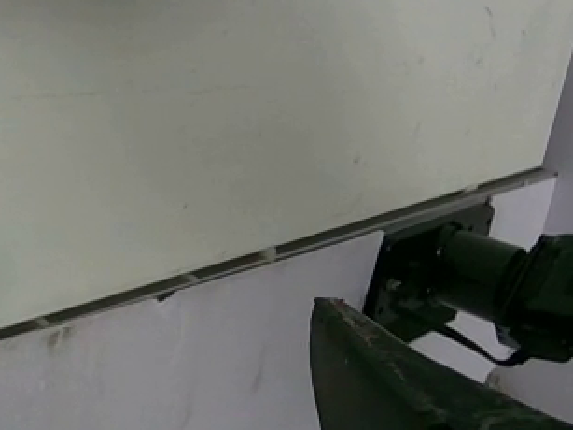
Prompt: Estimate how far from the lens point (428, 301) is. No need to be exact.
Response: 61 cm

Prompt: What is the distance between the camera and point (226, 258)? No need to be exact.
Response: 40 cm

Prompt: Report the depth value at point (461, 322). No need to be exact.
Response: 72 cm

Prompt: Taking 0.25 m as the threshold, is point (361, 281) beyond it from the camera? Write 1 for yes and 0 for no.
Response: 1

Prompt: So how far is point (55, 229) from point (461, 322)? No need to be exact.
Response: 51 cm

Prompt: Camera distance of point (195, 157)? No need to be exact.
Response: 35 cm

